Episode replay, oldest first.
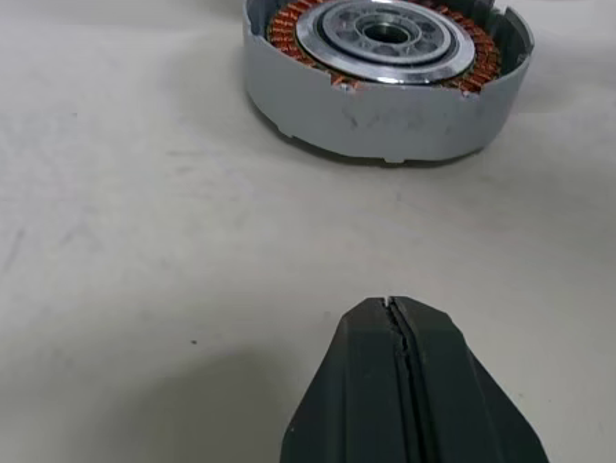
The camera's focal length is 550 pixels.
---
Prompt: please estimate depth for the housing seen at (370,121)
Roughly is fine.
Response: 6 in.

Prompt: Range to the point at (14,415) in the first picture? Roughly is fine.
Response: I'd say 4 in.

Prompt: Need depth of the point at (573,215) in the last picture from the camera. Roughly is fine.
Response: Approximately 6 in.

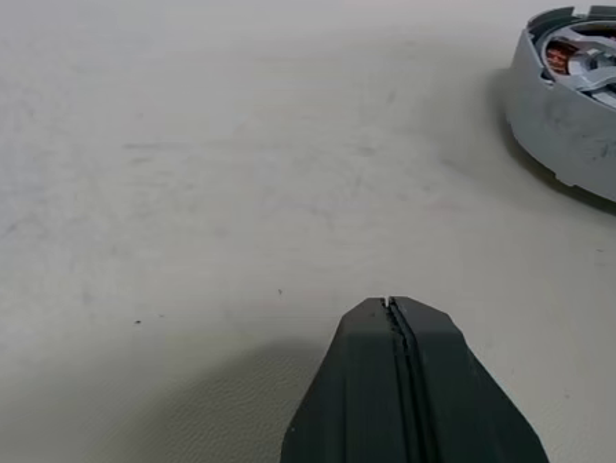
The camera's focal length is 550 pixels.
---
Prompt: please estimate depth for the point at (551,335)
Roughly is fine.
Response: I'd say 5 in.

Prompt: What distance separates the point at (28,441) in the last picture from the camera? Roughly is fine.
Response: Around 4 in.

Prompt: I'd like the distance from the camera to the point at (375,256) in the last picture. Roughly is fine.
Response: The depth is 5 in.

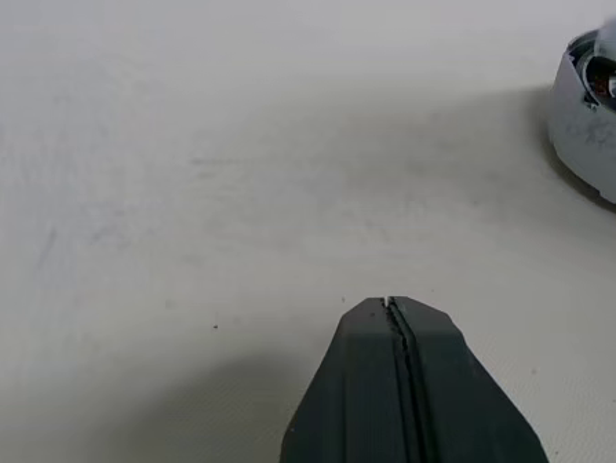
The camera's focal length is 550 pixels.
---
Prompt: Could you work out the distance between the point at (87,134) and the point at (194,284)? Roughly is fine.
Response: My estimate is 3 in.

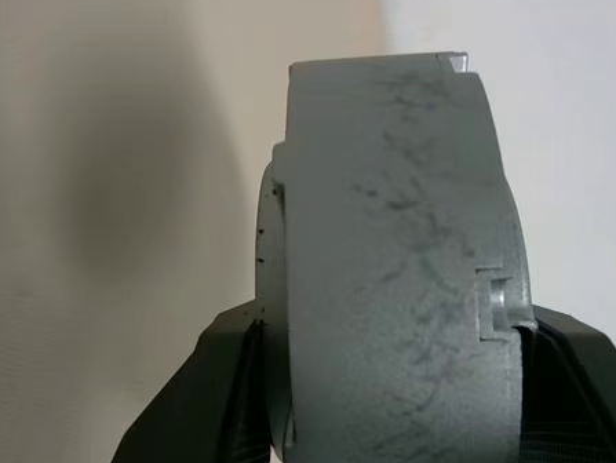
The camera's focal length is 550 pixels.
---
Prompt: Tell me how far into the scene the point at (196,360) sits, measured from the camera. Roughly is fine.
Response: 3 in, roughly.

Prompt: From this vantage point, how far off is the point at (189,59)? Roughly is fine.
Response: Maybe 8 in.

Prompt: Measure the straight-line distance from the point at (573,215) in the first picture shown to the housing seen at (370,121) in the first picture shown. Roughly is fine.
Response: ~3 in

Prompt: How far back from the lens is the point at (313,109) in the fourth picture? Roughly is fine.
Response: I'd say 3 in.

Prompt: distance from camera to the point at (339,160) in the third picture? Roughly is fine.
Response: The depth is 7 in.

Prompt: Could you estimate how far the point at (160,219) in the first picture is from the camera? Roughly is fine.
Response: Somewhere near 6 in.

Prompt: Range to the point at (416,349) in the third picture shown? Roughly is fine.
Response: About 3 in.

